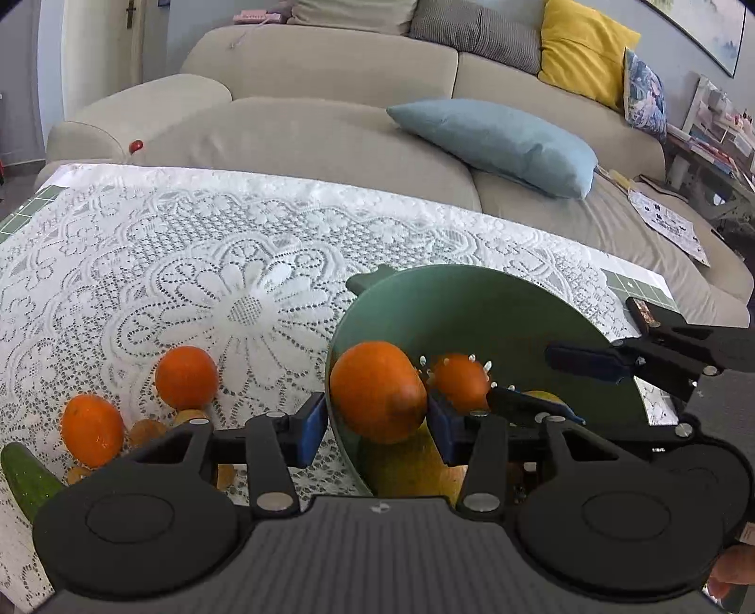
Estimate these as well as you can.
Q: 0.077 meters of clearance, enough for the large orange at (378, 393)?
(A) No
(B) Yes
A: (B) Yes
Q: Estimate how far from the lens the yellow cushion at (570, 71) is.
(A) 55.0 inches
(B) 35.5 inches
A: (B) 35.5 inches
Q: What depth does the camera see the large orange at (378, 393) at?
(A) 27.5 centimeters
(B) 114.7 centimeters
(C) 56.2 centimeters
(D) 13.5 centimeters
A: (D) 13.5 centimeters
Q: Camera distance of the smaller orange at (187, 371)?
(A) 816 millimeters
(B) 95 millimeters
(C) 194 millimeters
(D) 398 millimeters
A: (C) 194 millimeters
